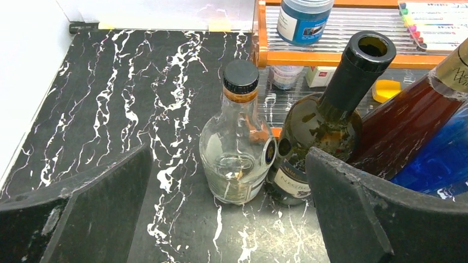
Which side of the wine bottle seen at (403, 124) is its far side from the gripper, left or right, as the camera sees it? Answer in JSON. -> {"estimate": "right"}
Swiping the blue bottle seen at (449, 170) toward the gripper: left or right, from the camera's view? Answer in JSON. -> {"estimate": "left"}
To make space for a caption beside the dark bottle seen at (323, 121), away from the blue bottle seen at (449, 170), should the image be padded on the right or left edge? Answer in JSON. -> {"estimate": "left"}
After the wrist spins the camera 180 degrees about its viewing axis, where does the wine bottle seen at (403, 124) appear, right or left? Answer in JSON. -> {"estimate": "left"}
